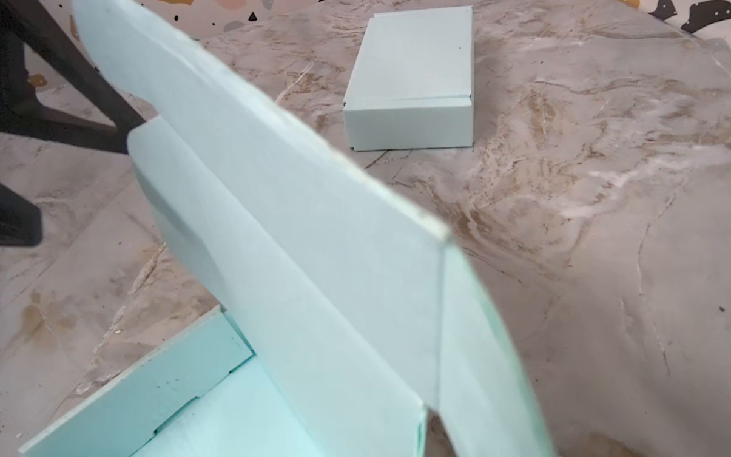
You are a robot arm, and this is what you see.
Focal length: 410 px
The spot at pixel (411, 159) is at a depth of 34.4 centimetres.
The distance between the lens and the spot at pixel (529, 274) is 24.7 centimetres.
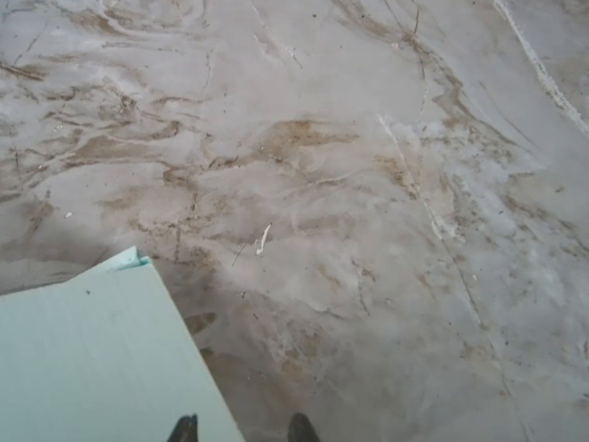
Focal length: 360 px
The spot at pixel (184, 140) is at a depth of 22.3 centimetres.
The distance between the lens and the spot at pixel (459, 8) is 31.9 centimetres.
